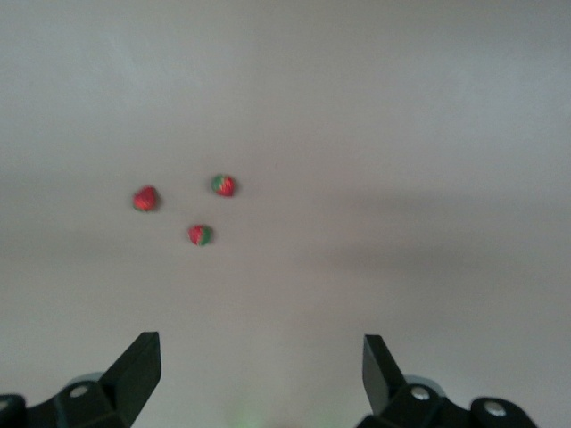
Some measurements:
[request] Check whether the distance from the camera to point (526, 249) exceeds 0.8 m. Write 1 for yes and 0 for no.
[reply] 0
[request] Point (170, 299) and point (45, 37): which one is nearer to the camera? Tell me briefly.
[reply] Pretty sure it's point (45, 37).
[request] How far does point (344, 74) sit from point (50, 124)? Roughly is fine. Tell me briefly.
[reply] About 0.43 m.
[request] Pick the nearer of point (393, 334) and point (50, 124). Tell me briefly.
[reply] Point (50, 124).
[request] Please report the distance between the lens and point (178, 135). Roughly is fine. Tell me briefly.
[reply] 0.50 m.
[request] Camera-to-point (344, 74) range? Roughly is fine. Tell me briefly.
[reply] Point (344, 74) sits about 0.49 m away.
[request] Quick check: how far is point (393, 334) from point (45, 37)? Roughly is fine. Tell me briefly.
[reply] Best guess: 0.70 m.
